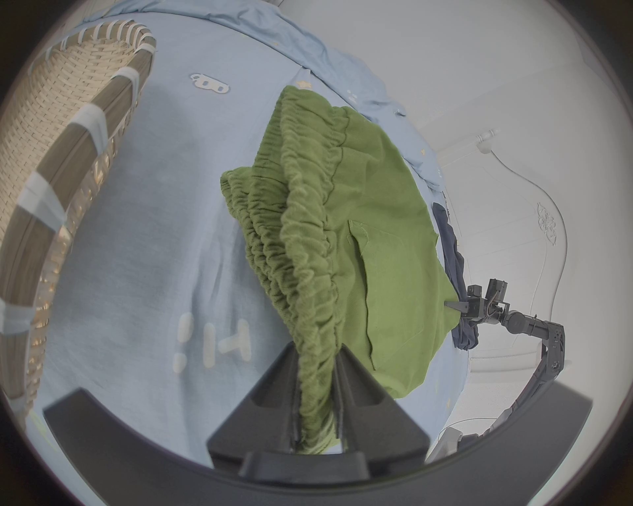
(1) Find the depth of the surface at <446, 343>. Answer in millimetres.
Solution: 363 mm.
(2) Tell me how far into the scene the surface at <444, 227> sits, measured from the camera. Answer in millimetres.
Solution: 521 mm.
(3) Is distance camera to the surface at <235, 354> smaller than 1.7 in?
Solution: Nope.
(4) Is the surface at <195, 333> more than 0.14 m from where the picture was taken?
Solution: Nope.
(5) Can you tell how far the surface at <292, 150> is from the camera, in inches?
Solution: 2.4 in.
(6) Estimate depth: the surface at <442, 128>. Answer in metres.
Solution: 1.042 m.
